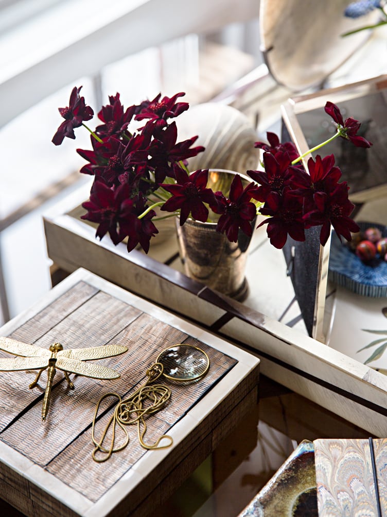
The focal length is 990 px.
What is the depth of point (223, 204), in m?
0.843
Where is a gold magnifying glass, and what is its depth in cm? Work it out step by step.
Position in the image: (183, 363)
Endpoints: (156, 361), (209, 364)
Size in the image = sqrt((209 - 156)^2 + (364 - 361)^2) = 53 px
Actual size: about 4.7 cm
Depth = focal length * actual size / size in the image = 990 * 4.7 / 53 = 87.8 cm
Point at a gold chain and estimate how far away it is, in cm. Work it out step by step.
Position in the image: (134, 415)
Endpoints: (94, 461), (162, 366)
Size in the image = sqrt((162 - 94)^2 + (461 - 366)^2) = 117 px
Actual size: about 9.8 cm
Depth = focal length * actual size / size in the image = 990 * 9.8 / 117 = 82.9 cm
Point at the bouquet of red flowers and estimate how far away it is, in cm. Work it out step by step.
Position in the image: (189, 195)
Endpoints: (52, 141), (352, 205)
Size in the image = sqrt((352 - 52)^2 + (205 - 141)^2) = 307 px
Actual size: about 26.1 cm
Depth = focal length * actual size / size in the image = 990 * 26.1 / 307 = 84.2 cm
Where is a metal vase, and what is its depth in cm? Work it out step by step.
Position in the image: (215, 248)
Endpoints: (210, 170), (220, 292)
Size in the image = sqrt((220 - 210)^2 + (292 - 170)^2) = 122 px
Actual size: about 11.9 cm
Depth = focal length * actual size / size in the image = 990 * 11.9 / 122 = 96.6 cm
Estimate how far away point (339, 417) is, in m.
0.906
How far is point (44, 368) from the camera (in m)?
0.851
